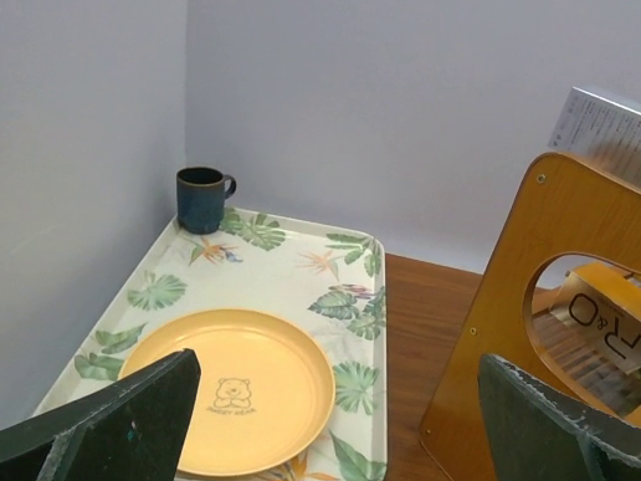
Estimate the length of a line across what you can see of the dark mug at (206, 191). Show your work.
Actual span: about 9.1 cm
Edge pixels: (206, 168), (206, 233)
Span in the image = 233 - 168 = 65 px
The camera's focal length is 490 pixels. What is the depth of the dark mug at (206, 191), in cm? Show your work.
Depth = focal length * actual span / span in the image = 490 * 9.1 / 65 = 68.6 cm
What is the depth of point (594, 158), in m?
0.33
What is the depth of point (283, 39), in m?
0.64
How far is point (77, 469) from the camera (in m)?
0.08
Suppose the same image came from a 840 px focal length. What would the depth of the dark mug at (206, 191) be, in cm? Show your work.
Depth = focal length * actual span / span in the image = 840 * 9.1 / 65 = 117.6 cm
